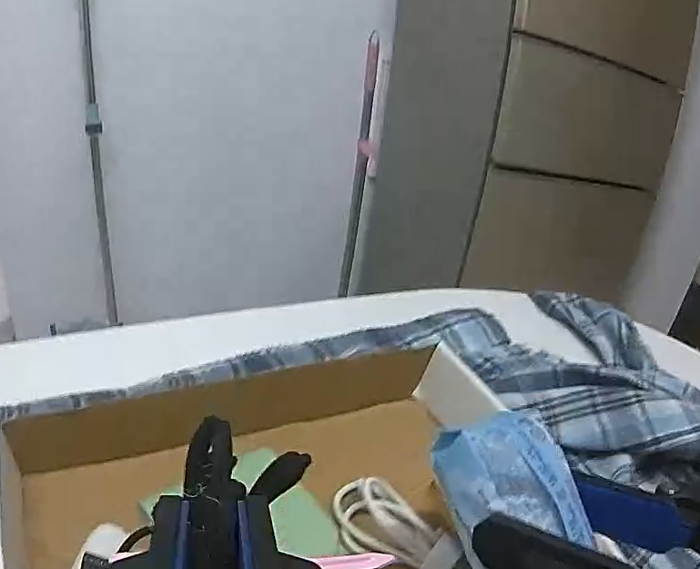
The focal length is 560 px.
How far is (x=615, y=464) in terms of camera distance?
0.30 m

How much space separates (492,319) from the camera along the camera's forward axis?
0.44m

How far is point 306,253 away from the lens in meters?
1.49

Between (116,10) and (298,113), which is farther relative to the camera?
(298,113)

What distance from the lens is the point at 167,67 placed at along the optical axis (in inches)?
43.88

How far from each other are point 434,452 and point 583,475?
0.174 ft

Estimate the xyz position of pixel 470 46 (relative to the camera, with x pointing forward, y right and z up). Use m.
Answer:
(0.998, 0.250, 0.456)

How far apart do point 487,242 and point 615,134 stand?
374 mm

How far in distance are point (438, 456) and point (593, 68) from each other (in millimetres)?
1005

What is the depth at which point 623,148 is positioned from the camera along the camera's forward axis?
3.491ft

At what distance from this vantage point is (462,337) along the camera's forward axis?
1.334 ft

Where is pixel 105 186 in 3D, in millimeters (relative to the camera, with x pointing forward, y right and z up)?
(1178, -544, 238)

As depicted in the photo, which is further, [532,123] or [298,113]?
[298,113]

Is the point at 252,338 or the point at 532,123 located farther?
the point at 532,123

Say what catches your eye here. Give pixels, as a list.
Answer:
- white cable (387, 518)
- open cardboard box (214, 409)
- pink tag (355, 563)

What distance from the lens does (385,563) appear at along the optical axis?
0.22m

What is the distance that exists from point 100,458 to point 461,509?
0.17 metres

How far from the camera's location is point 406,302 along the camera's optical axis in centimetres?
44.3
